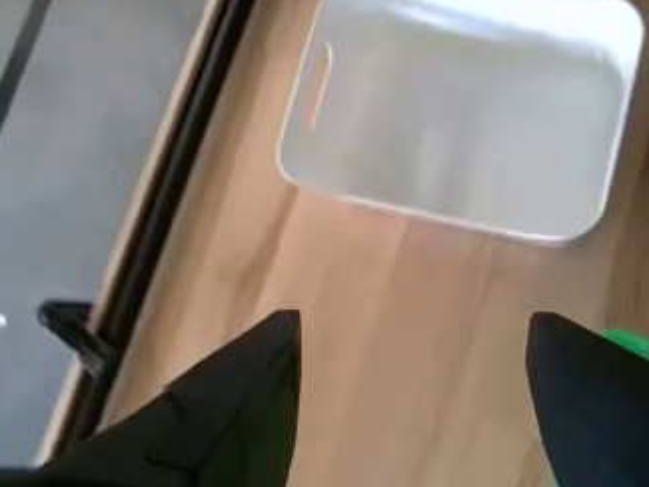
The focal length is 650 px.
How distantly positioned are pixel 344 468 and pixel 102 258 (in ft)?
4.532

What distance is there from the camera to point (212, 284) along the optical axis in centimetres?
50.1

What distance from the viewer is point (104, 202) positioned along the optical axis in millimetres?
1720

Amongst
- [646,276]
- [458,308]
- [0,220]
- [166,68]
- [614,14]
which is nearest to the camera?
[614,14]

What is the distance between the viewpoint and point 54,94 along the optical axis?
6.084 feet

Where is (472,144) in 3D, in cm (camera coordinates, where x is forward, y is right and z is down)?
(43.8, 10.2, -6.8)

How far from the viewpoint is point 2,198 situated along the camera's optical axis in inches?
73.45

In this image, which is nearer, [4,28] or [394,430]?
[394,430]

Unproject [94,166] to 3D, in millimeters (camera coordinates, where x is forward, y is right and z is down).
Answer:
(1755, -606, -205)

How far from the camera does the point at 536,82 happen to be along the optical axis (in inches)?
16.81

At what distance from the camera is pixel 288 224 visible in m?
0.484

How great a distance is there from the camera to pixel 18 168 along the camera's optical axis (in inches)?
73.27

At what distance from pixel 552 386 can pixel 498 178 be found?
0.351 m

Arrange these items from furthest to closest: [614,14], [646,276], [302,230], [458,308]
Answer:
1. [302,230]
2. [458,308]
3. [646,276]
4. [614,14]

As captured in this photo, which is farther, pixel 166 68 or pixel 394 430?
pixel 166 68

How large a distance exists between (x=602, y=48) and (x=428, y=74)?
0.392ft

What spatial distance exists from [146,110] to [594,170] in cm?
148.8

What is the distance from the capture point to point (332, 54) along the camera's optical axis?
1.445 ft

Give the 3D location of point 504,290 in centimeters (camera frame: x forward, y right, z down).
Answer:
(41.6, 11.8, 3.1)

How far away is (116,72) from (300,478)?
1566 millimetres

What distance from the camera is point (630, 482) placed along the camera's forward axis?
0.073m

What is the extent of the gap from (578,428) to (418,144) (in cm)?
38.0

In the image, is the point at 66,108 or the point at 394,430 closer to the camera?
the point at 394,430
